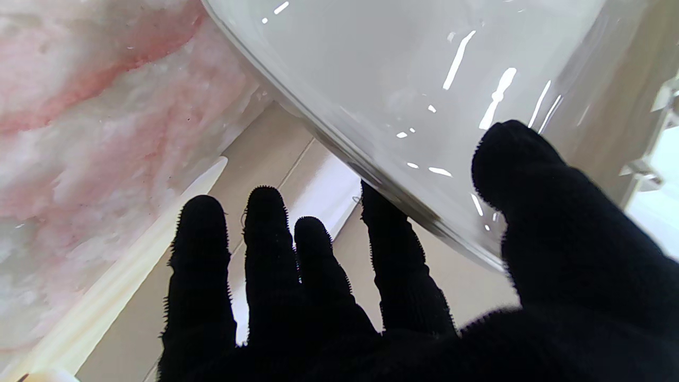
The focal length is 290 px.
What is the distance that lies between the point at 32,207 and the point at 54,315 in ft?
0.501

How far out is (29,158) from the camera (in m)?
0.174

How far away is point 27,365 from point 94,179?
22.4 cm

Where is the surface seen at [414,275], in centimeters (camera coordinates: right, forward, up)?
(2.7, 10.8, -3.2)

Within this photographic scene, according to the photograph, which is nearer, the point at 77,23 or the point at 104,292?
the point at 77,23

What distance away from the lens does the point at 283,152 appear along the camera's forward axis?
34.5 cm

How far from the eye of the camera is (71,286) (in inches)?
10.73

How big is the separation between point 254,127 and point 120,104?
0.160m

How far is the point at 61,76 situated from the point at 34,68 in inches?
0.51

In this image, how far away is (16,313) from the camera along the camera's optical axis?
0.780 ft

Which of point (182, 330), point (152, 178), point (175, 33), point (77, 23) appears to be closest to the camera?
point (182, 330)

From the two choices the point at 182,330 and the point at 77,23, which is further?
the point at 77,23

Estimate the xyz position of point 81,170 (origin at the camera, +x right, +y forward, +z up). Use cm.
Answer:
(-18.8, 20.7, 1.4)

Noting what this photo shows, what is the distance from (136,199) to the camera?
0.889 feet

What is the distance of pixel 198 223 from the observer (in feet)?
0.330

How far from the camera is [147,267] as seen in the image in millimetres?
310

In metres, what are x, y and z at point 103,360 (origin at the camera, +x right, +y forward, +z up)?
(-0.233, 0.278, -0.166)

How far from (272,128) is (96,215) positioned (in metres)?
0.191

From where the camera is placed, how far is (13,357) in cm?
26.4

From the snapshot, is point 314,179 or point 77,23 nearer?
point 77,23

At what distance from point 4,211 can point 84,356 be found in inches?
7.28

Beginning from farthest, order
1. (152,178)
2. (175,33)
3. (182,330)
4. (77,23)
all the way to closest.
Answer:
(152,178) → (175,33) → (77,23) → (182,330)

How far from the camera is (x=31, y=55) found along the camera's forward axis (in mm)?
144
